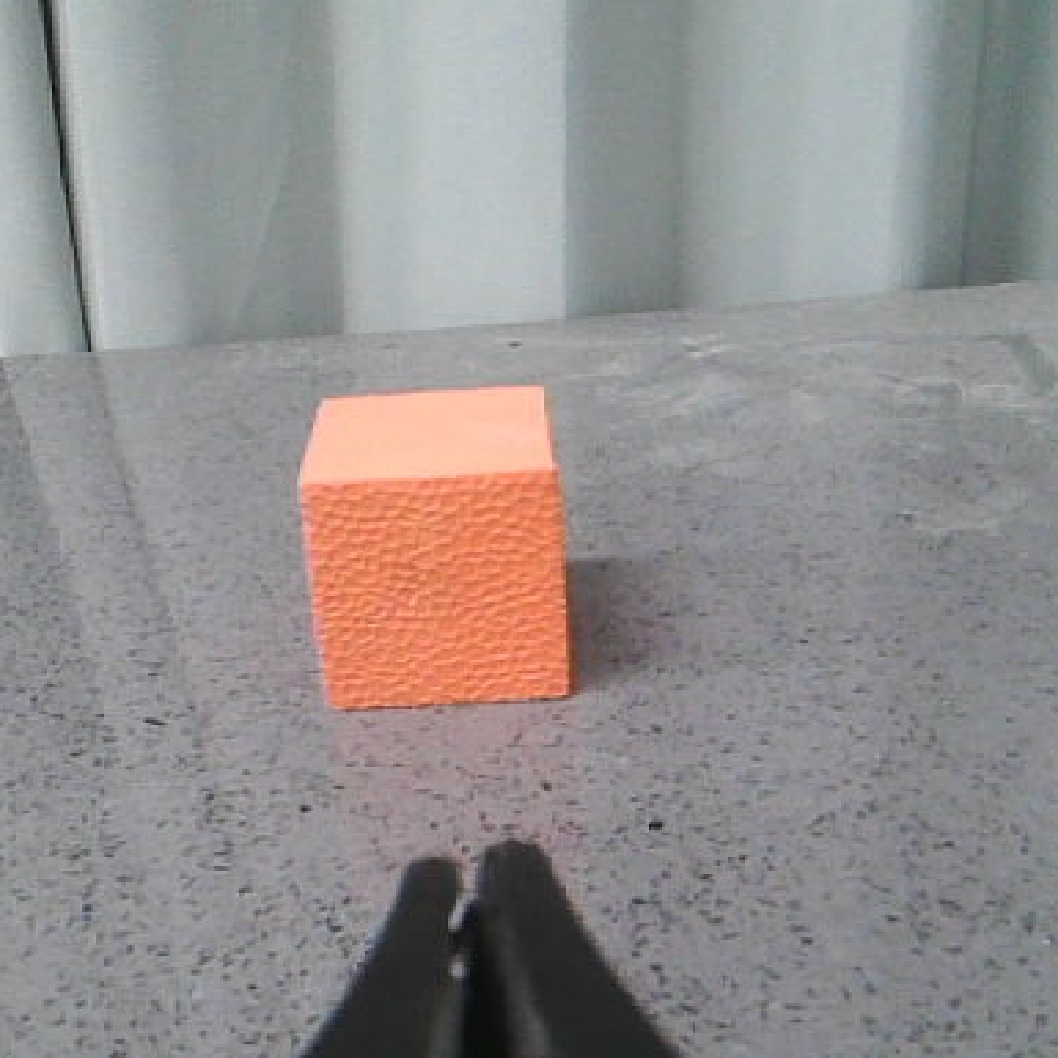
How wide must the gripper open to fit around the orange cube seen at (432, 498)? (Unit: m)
I'd estimate 0.058 m.
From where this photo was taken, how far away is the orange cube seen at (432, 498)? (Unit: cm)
Roughly 30.3 cm from the viewpoint.
